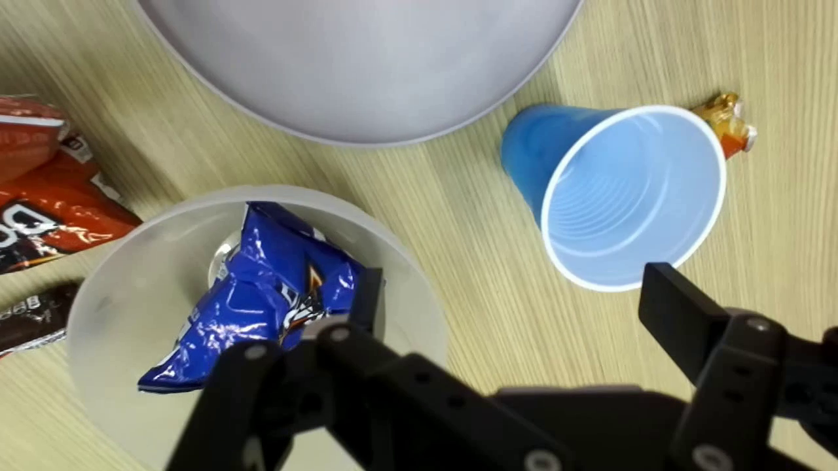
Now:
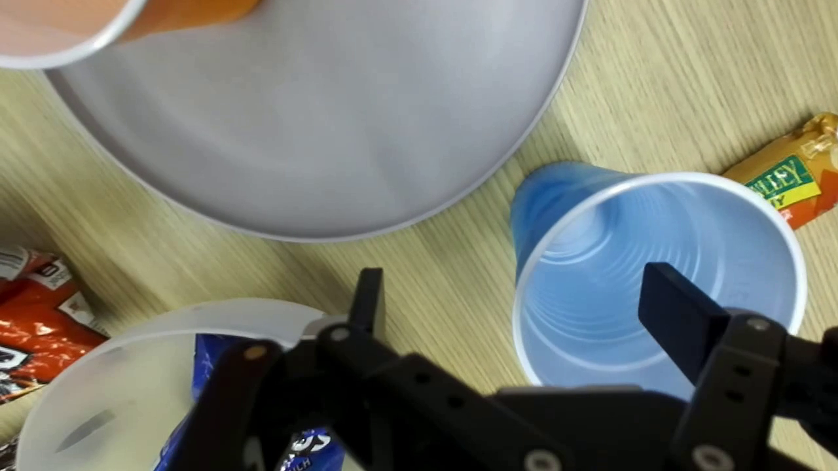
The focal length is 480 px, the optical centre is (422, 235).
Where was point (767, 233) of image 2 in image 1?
[704, 160]
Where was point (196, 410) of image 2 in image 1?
on the gripper
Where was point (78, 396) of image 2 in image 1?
[118, 262]
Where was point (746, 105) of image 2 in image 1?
[680, 79]
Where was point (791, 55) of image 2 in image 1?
[716, 45]
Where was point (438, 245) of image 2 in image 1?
[439, 163]
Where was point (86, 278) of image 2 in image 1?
[101, 160]
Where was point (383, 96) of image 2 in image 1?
[417, 25]
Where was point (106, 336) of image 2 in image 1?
[134, 213]
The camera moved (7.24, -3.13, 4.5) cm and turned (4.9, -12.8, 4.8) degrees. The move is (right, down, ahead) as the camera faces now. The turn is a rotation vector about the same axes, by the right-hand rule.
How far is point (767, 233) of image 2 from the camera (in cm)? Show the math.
Match in image 1: (704, 160)
Lens distortion: small
With the camera's turn undone = (704, 160) rotated by (-4.9, 12.8, -4.8) degrees = (860, 160)
Shift in x = 860 - 767 = 93 px
Pixels from centre = 860 - 422 = 438 px
Depth = (focal length * move right - pixels from centre * move ahead) / shift = (480 * 7.24 - 438 * 4.5) / 93 = (3475.2 - 1971) / 93 = 1504.2 / 93 = 16.2 cm
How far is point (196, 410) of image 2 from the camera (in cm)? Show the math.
Match in image 1: it moves with the camera, so can't triangulate
Estimated depth ~ 9.1 cm
